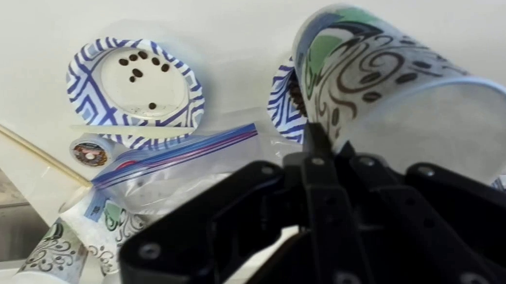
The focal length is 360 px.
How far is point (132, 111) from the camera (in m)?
0.447
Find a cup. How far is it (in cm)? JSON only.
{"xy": [390, 98], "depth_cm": 13.0}
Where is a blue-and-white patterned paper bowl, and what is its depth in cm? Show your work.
Location: (132, 85)
Opposite edges: (66, 80), (199, 83)
Apparent size = sqrt((199 - 66)^2 + (83 - 80)^2) = 133 px
True size: about 14.4 cm
Depth = focal length * true size / apparent size = 360 * 14.4 / 133 = 39.0 cm
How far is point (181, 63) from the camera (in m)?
0.367
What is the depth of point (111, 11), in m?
0.376
